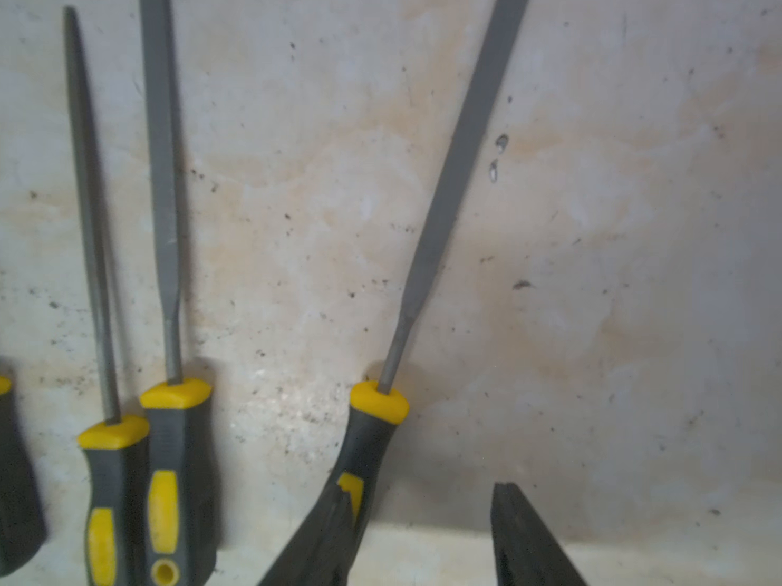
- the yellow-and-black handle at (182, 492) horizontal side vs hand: left
